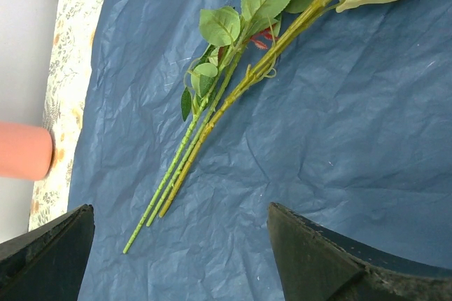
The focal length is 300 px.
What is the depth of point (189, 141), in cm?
32.4
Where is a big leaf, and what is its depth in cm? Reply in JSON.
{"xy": [219, 20], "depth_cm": 23.9}
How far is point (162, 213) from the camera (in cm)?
35.6
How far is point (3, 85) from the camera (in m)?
0.751
